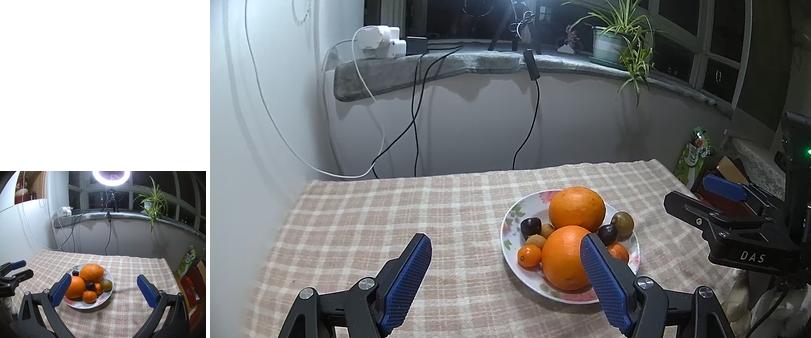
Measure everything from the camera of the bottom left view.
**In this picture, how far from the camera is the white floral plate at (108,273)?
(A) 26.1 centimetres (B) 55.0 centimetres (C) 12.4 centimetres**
A

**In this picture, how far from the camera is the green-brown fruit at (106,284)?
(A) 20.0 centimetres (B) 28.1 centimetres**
A

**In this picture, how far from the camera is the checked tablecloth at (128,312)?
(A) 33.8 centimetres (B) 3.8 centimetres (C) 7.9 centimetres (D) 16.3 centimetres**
D

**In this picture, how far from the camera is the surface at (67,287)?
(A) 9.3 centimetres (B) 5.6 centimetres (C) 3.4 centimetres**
A

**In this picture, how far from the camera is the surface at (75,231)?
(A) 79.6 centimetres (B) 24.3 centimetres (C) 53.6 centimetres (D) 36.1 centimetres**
C

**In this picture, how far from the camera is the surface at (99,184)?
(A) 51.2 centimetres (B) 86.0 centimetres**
B

